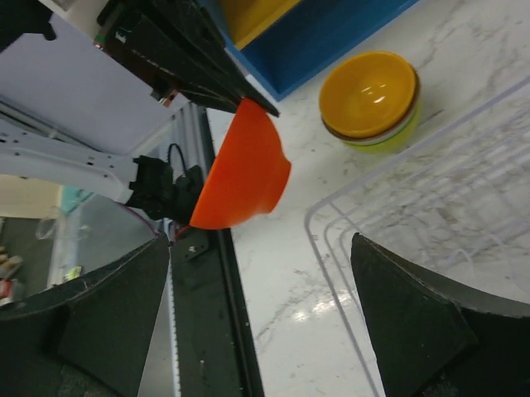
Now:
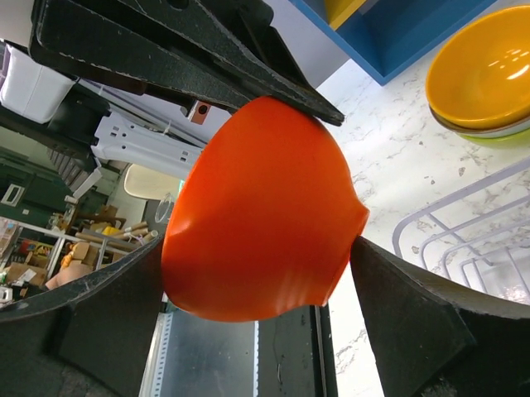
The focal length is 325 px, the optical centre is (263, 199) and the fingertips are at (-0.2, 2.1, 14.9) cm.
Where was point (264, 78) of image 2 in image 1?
[241, 82]
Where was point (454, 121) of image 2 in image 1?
[339, 131]
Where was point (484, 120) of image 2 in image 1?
[362, 131]
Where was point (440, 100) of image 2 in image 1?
[329, 114]
